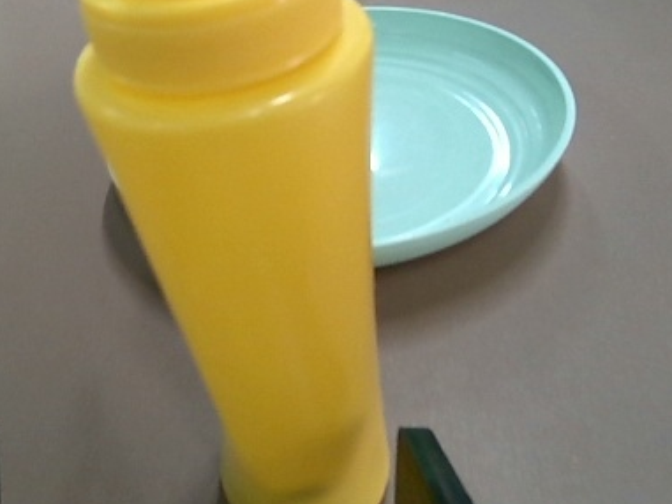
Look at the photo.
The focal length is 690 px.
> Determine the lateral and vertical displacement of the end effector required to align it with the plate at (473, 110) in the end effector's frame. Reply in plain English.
The move is 114 mm to the right and 80 mm up.
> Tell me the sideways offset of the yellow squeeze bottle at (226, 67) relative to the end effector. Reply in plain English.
8 mm to the right.
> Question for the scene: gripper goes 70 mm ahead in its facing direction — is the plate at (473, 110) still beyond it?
yes
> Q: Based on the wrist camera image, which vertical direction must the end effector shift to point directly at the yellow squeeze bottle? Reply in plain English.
Up from the camera's view.
